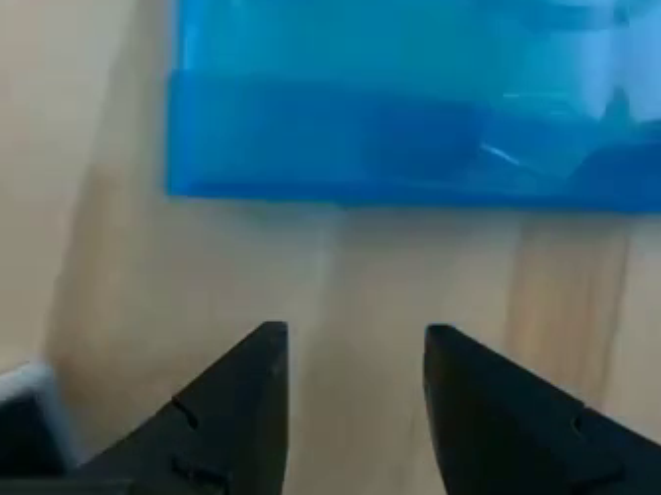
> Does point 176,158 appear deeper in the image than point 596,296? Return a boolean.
false
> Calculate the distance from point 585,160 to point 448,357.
That's roughly 0.065 m.
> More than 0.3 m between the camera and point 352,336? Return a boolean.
false
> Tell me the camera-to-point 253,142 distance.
Close to 0.105 m.
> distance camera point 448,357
0.093 m or so.
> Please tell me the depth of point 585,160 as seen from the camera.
The camera is 0.135 m from point 585,160.
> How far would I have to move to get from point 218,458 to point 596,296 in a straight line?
They're about 0.121 m apart.
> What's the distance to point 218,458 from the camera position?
0.063 m from the camera.
